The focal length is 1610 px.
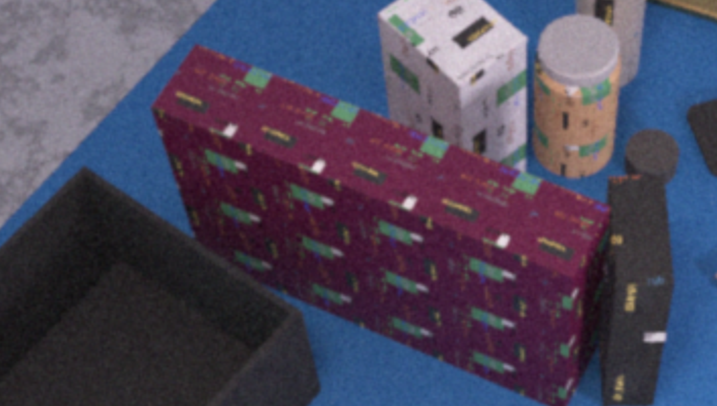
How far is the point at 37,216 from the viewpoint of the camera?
1133 millimetres

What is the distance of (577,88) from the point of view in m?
1.159

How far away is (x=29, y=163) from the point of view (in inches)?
89.32

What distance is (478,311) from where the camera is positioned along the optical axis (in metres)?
1.084

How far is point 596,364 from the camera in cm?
116.7

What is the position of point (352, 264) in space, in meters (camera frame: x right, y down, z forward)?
(-0.004, 0.043, 1.121)

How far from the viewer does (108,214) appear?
118.0 centimetres

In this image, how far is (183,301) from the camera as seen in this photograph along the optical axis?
1218mm

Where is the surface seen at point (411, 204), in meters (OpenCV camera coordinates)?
(0.034, 0.001, 1.021)

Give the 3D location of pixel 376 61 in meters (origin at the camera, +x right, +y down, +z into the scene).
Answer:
(0.016, -0.116, 1.333)

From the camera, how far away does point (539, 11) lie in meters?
1.348

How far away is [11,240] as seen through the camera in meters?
1.124
